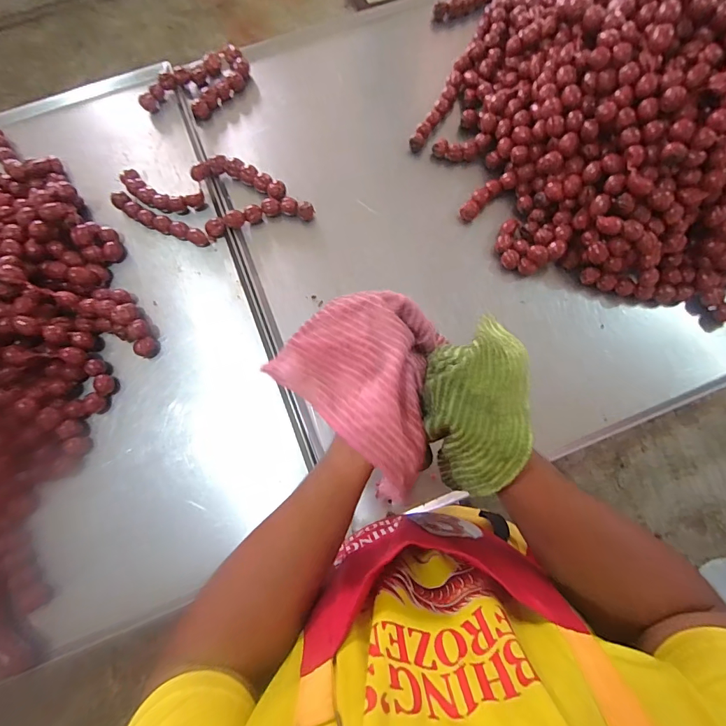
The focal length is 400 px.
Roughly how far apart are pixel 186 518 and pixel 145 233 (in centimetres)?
56.8

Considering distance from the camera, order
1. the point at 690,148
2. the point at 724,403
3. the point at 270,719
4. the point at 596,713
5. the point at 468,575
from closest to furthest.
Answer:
1. the point at 596,713
2. the point at 270,719
3. the point at 468,575
4. the point at 690,148
5. the point at 724,403

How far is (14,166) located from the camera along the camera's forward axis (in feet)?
2.638

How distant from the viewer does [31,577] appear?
657mm

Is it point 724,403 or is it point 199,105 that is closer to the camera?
point 199,105

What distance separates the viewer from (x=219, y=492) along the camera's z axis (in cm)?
69.9

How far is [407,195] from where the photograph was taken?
0.875m

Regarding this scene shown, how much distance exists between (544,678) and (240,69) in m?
1.147

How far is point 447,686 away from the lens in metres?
0.266

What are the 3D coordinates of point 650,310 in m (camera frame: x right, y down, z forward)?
(0.565, -0.104, 0.789)

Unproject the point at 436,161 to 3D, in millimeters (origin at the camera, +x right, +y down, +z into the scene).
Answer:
(161, -441, 876)

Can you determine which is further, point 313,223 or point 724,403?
point 724,403

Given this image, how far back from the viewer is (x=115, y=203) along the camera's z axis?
2.668 ft

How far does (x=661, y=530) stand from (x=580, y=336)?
4.025 feet

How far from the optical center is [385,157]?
0.883 meters

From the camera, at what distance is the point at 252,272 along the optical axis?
2.634 ft

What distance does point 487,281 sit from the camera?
31.51 inches

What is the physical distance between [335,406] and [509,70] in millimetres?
896

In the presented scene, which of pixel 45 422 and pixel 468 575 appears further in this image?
pixel 45 422

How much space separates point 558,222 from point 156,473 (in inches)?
34.82

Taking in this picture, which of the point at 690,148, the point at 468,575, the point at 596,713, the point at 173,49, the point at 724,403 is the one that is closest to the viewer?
the point at 596,713

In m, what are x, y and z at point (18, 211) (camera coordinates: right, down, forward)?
(-0.649, -0.285, 0.755)

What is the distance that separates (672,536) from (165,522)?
5.734 ft
